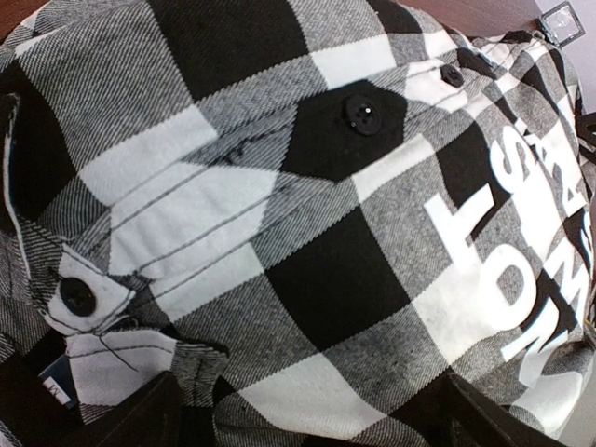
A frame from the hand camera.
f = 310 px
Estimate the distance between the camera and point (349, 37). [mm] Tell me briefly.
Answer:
Roughly 91 mm from the viewpoint.
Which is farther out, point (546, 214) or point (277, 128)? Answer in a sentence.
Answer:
My answer is point (546, 214).
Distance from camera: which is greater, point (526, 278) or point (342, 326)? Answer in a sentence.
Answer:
Point (526, 278) is further.
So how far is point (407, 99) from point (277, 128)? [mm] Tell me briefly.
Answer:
Estimated: 52 mm.
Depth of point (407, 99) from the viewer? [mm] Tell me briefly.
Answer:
Looks like 103 mm.
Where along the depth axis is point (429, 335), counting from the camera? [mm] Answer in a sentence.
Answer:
I'd estimate 97 mm.
